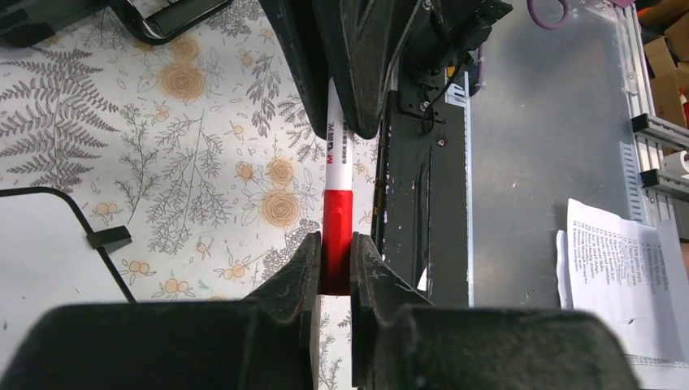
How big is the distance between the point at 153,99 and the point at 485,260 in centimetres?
43.4

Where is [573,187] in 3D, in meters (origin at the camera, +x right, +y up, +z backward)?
(0.364, 0.018, -0.555)

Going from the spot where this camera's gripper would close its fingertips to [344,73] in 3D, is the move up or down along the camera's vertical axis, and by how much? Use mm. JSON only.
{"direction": "up", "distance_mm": 60}

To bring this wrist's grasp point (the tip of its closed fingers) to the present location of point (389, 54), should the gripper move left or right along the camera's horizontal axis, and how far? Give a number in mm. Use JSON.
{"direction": "right", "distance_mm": 18}

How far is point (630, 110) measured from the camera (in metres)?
0.671

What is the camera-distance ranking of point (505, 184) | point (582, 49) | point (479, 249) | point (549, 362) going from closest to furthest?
1. point (549, 362)
2. point (479, 249)
3. point (505, 184)
4. point (582, 49)

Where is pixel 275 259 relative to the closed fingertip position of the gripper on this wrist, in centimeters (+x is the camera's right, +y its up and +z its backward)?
(-7.2, -4.5, -21.4)

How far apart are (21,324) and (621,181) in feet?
2.604

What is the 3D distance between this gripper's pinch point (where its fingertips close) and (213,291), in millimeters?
235

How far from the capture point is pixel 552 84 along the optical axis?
600 millimetres

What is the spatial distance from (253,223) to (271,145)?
0.298 ft

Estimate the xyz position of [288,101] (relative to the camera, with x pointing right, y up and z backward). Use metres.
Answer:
(-0.069, 0.115, -0.413)

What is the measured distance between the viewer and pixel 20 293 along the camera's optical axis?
0.225 metres

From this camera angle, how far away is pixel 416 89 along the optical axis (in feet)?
1.563

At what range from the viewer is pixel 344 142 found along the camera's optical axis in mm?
127

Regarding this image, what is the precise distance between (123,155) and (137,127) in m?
0.033

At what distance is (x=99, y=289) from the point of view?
0.269 metres

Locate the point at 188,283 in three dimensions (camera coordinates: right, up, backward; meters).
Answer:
(-0.150, -0.081, -0.329)

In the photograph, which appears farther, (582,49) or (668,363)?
(582,49)

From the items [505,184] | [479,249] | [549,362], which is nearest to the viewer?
[549,362]

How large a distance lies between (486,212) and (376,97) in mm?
400

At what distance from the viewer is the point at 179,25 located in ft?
1.207

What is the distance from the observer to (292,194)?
0.387m

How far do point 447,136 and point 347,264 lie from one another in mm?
400

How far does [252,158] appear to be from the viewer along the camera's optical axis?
1.248 ft

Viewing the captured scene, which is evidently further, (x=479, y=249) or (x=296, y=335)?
(x=479, y=249)

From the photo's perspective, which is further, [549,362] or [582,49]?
[582,49]
